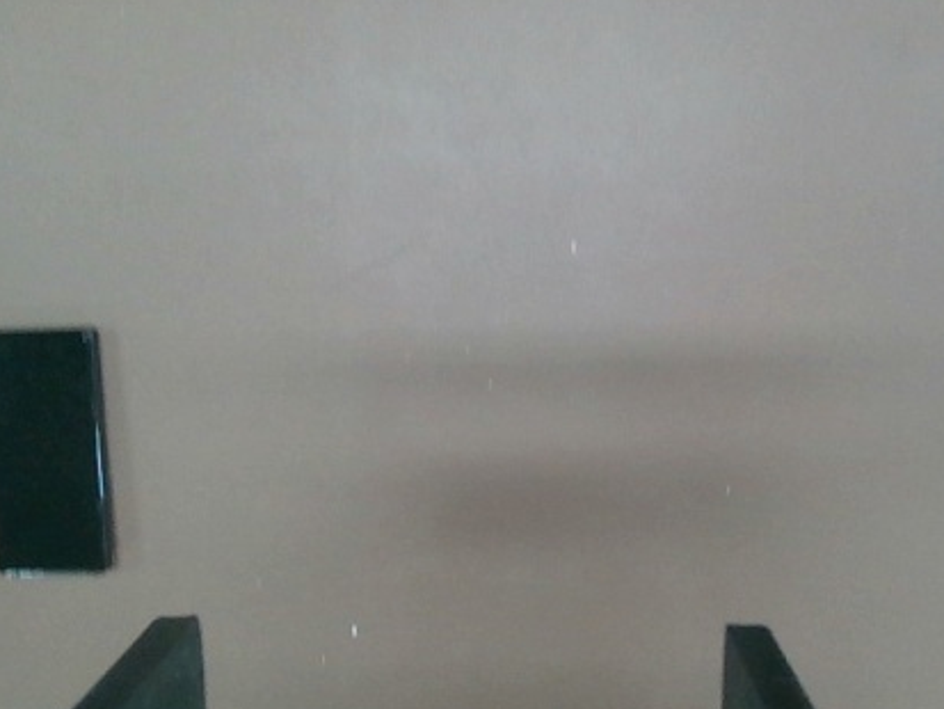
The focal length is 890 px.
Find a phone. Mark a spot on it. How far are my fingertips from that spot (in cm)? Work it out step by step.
Where the fingertips would meet: at (473, 643), depth ≈ 16.4 cm
Phone: at (46, 449), depth ≈ 55.1 cm
Forward = object depth − fingertip depth = 55.1 − 16.4 = 38.7 cm
Right of the fingertips ≈ -29.3 cm
Down from the fingertips ≈ 2.1 cm
Total distance = √(forward² + right² + down²) = √(38.7² + (-29.3)² + 2.1²) = 48.6 cm
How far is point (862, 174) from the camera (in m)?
0.54
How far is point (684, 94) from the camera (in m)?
0.53
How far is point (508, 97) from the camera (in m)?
0.53
